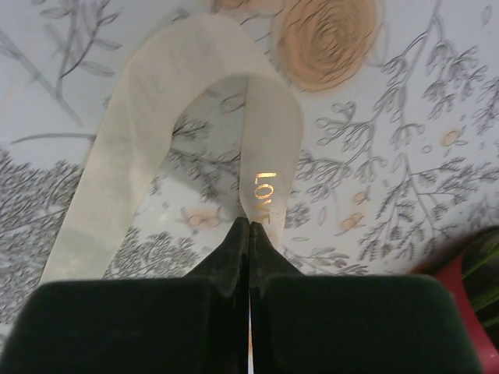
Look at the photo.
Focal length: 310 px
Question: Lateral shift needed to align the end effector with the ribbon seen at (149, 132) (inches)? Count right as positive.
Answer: -1.4

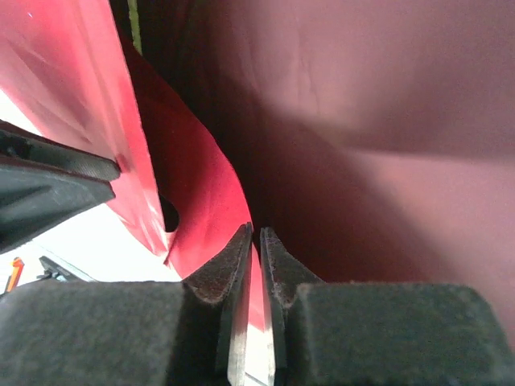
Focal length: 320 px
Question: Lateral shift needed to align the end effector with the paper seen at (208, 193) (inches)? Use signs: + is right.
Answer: -1.3

